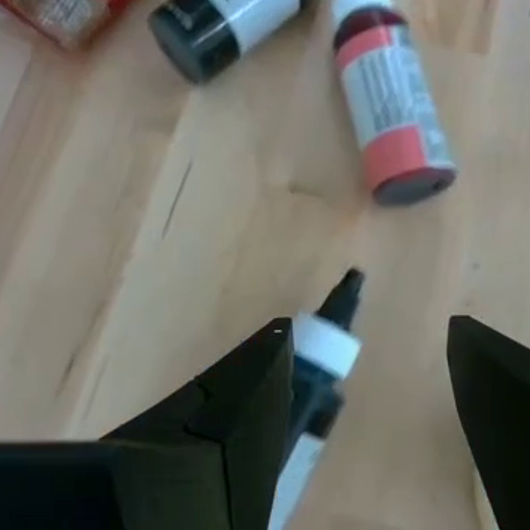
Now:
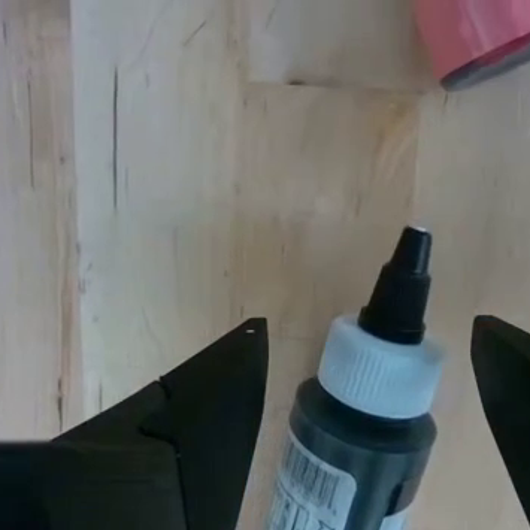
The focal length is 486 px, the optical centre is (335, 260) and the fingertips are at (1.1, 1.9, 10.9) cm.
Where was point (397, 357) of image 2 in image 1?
[337, 334]
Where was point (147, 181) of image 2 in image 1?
[189, 226]
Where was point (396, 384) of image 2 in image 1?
[335, 346]
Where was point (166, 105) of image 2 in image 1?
[214, 187]
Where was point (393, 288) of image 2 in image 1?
[338, 298]
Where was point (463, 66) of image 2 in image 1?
[379, 185]
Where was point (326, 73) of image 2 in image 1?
[313, 188]
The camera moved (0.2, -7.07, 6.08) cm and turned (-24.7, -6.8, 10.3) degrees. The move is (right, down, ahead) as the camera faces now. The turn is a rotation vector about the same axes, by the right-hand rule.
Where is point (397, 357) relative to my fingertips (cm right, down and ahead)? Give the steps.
Same point in image 1: (337, 334)
Lens distortion: small
Corrected for the turn = (337, 334) rotated by (24.7, 6.8, -10.3) degrees = (391, 114)
Disparity in y = 114 - 357 = -243 px
Pixels from centre = 114 - 260 = -146 px
Depth = (focal length * move down - pixels from centre * move ahead) / disparity = (486 * (-7.07) - (-146) * 6.08) / (-243) = (-3436.02 - (-887.68)) / (-243) = -2548.34 / (-243) = 10.5 cm
Right of the camera = (x - centre x) * depth / focal length = (397 - 335) * 10.5 / 486 = 1.3 cm
Down from the camera = (y - centre y) * depth / focal length = (357 - 260) * 10.5 / 486 = 2.1 cm
From the fingertips = (right, down, depth) - fingertips = (1.3, 2.1, 10.5) - (1.1, 1.9, 10.9) = (0.2, 0.2, -0.4) cm
Between the fingers? yes
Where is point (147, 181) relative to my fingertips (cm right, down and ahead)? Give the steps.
Same point in image 1: (189, 226)
Lens distortion: small
Corrected for the turn = (189, 226) rotated by (24.7, 6.8, -10.3) degrees = (213, 26)
Disparity in y = 26 - 181 = -155 px
Pixels from centre = 26 - 260 = -234 px
Depth = (focal length * move down - pixels from centre * move ahead) / disparity = (486 * (-7.07) - (-234) * 6.08) / (-155) = (-3436.02 - (-1422.72)) / (-155) = -2013.3 / (-155) = 13.0 cm
Right of the camera = (x - centre x) * depth / focal length = (147 - 335) * 13.0 / 486 = -5.0 cm
Down from the camera = (y - centre y) * depth / focal length = (181 - 260) * 13.0 / 486 = -2.1 cm
From the fingertips = (right, down, depth) - fingertips = (-5.0, -2.1, 13.0) - (1.1, 1.9, 10.9) = (-6.1, -4.0, 2.1) cm
Between the fingers? no
